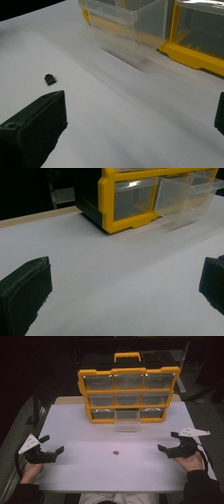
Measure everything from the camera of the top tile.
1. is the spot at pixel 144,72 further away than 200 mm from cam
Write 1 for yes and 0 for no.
1
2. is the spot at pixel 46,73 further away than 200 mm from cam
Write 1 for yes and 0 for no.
1
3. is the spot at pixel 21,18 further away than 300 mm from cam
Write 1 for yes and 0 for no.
1
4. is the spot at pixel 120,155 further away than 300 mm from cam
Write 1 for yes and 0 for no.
0
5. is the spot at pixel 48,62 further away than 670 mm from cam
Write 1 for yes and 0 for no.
0
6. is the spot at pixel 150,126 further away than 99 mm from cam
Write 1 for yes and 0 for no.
1
